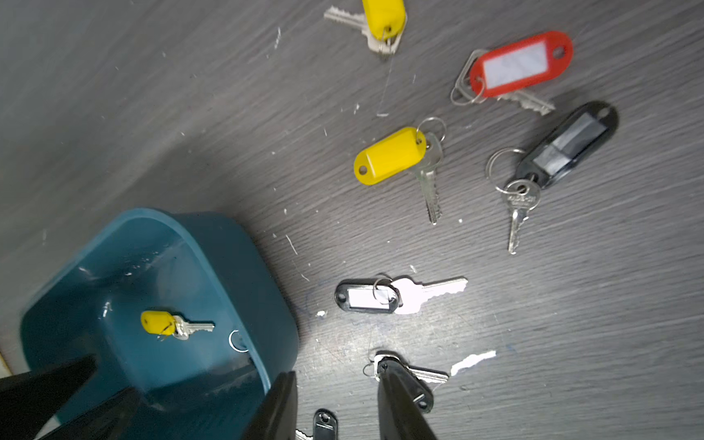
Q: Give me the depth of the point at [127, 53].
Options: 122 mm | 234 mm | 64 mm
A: 234 mm
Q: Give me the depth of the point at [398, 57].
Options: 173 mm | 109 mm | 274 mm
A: 173 mm
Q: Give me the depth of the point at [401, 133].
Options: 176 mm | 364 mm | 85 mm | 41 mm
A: 176 mm
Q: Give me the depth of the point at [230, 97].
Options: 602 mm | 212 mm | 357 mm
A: 212 mm
